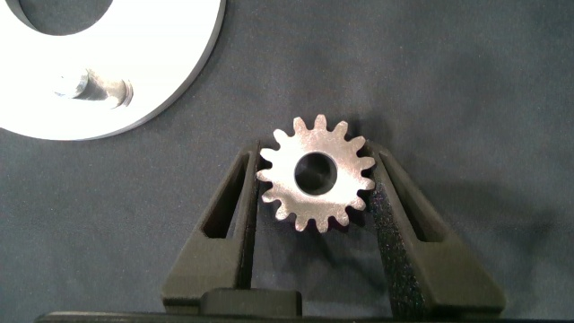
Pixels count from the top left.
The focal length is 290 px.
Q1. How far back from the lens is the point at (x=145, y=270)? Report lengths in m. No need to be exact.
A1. 0.13 m

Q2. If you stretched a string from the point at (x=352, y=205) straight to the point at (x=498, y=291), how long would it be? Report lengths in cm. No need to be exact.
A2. 5 cm

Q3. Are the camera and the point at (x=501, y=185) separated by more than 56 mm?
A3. yes

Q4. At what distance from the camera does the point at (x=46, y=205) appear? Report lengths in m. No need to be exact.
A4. 0.13 m

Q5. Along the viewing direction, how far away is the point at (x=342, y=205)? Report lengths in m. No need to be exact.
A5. 0.10 m

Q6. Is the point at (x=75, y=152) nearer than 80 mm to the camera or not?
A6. no

